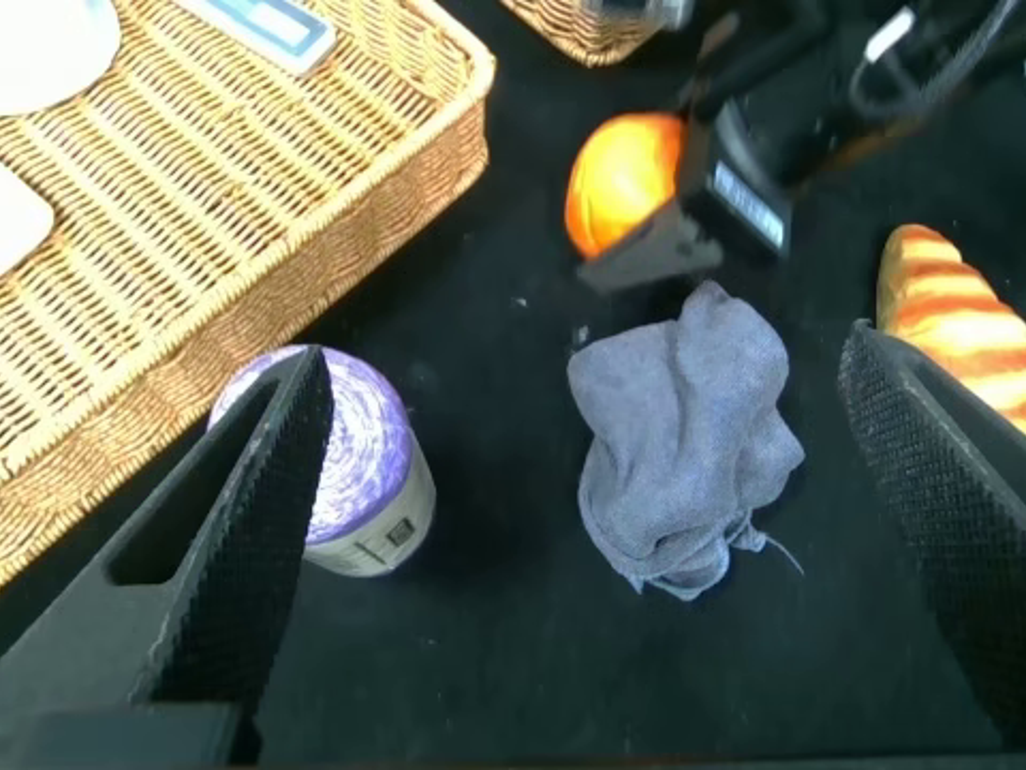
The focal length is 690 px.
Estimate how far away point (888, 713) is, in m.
0.295
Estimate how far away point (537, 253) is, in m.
0.363
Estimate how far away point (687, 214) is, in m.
0.264
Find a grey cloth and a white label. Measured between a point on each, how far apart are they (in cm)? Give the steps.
Grey cloth: pixel (678, 383), depth ≈ 28.9 cm
White label: pixel (729, 189), depth ≈ 25.1 cm
Offset in the image plane ≈ 7.2 cm
Depth offset = 28.9 - 25.1 = 3.8 cm
Distance = √(offset in the image plane² + depth offset²) = √(7.2² + 3.8²) = 8.1 cm
